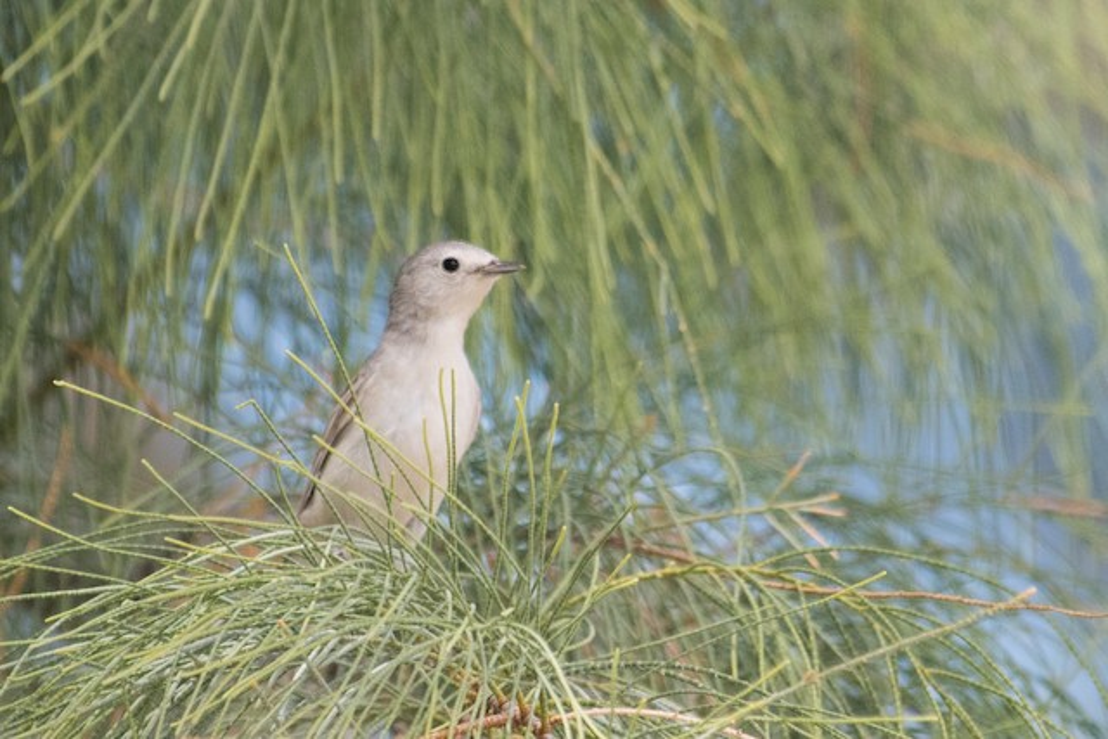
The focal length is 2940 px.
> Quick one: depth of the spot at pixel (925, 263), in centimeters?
Approx. 84.1 cm.
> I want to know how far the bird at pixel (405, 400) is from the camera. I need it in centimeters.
Approx. 76.1 cm.
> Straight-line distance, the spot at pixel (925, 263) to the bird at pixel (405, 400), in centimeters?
Approx. 16.9 cm.
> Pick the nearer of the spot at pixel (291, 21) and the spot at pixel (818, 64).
The spot at pixel (291, 21).
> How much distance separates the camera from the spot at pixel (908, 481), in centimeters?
Approx. 80.3 cm.
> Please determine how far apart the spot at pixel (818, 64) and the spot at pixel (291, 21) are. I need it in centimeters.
Approx. 19.5 cm.
